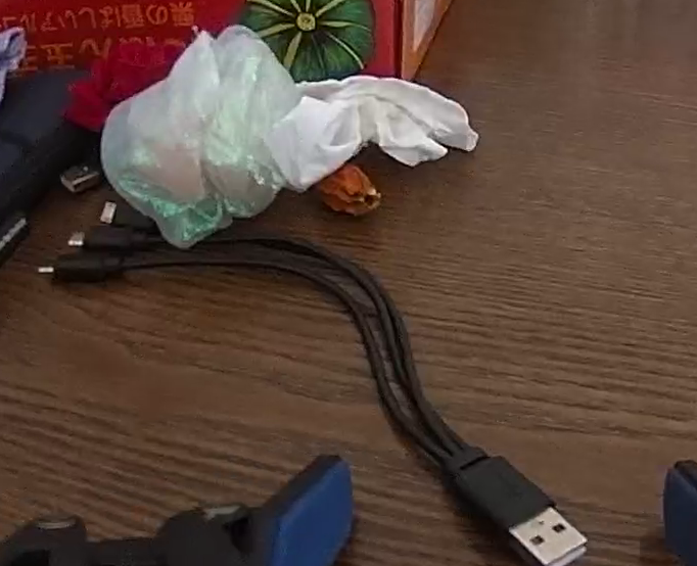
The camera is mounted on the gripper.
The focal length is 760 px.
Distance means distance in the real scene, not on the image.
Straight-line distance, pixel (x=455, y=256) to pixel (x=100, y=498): 0.128m.
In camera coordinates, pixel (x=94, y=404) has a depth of 0.199m.
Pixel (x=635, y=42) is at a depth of 0.374m.
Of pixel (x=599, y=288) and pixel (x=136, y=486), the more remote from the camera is pixel (x=599, y=288).
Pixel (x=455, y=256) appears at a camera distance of 0.235m.
